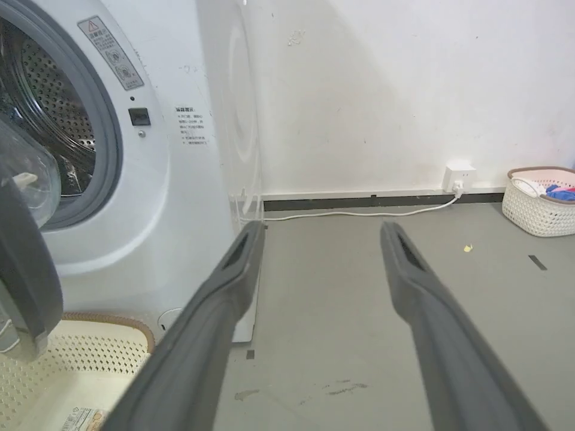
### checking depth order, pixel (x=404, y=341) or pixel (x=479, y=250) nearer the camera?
pixel (x=404, y=341)

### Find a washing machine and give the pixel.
(x=189, y=180)

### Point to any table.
no table visible

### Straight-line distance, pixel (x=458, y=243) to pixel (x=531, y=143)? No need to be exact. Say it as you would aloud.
forty-seven centimetres

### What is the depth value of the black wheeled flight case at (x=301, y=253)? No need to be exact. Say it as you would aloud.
can't see any black wheeled flight case

